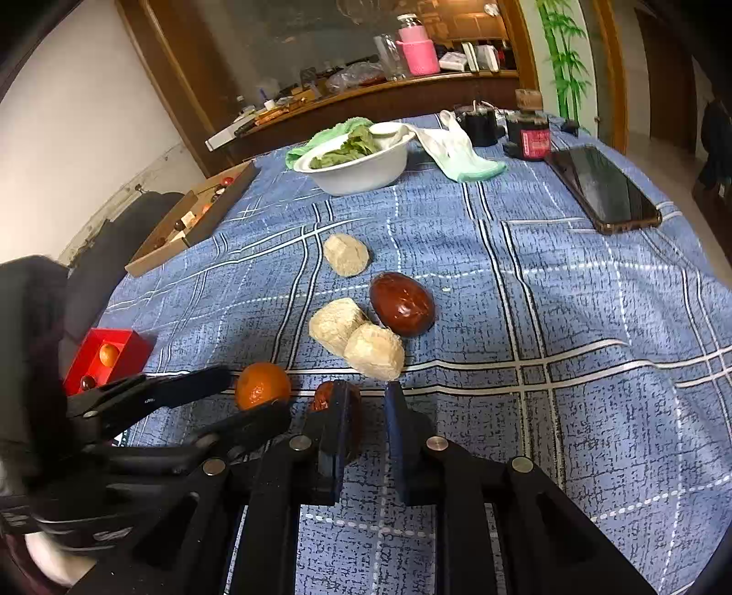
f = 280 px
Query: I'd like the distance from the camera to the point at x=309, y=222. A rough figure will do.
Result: Roughly 28 centimeters from the viewpoint.
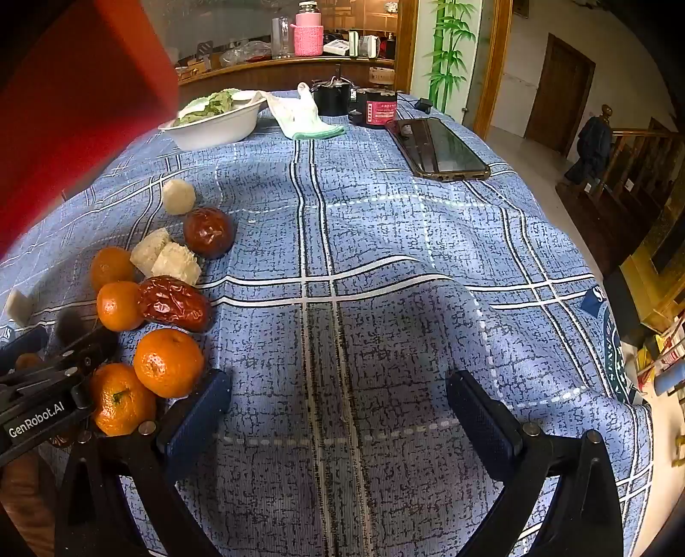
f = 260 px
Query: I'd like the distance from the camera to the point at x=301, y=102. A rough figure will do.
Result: Roughly 28 centimeters from the viewpoint.
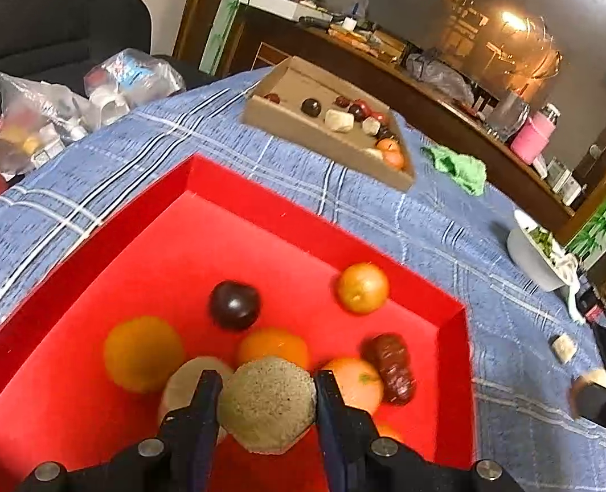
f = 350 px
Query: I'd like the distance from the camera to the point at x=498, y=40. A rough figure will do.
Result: Roughly 83 centimeters from the viewpoint.
